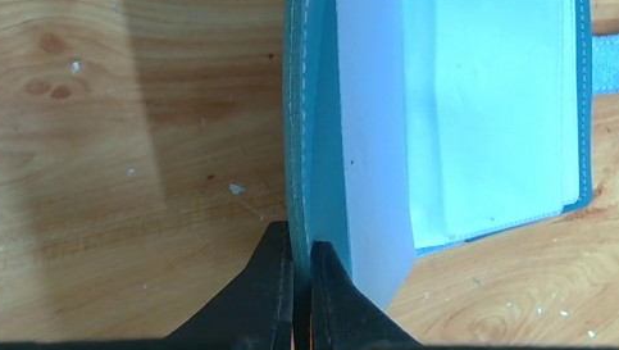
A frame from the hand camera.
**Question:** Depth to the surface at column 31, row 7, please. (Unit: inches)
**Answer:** 5.0

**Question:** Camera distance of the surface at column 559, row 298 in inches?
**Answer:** 8.5

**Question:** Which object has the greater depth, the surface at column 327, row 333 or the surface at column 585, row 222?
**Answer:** surface at column 585, row 222

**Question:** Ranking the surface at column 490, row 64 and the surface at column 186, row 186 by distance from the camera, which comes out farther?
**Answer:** surface at column 490, row 64

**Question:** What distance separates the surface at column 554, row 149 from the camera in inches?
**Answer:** 7.4

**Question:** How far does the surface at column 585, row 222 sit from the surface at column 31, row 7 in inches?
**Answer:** 8.0

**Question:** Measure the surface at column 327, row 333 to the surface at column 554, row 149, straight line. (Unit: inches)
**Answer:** 5.4

